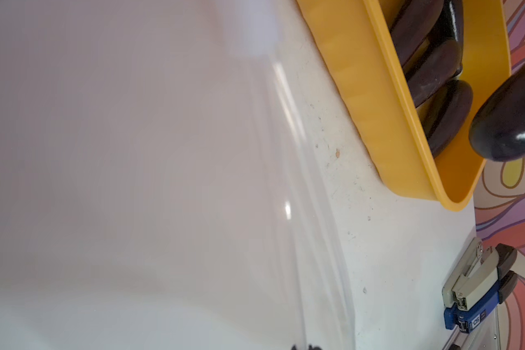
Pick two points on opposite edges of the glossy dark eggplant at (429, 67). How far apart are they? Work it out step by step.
Actual size ~ 3.5 cm
Edges: (420, 58), (444, 83)
Size in pixels = sqrt((444 - 420)**2 + (83 - 58)**2) = 35 px
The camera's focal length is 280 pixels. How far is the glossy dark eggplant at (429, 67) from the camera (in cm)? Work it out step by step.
Depth = focal length * actual size / size in pixels = 280 * 3.5 / 35 = 28.0 cm
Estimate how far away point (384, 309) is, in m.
0.310
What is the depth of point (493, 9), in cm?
31.2
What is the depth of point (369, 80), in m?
0.209
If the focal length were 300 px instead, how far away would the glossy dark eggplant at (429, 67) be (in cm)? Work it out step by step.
Depth = focal length * actual size / size in pixels = 300 * 3.5 / 35 = 30.0 cm
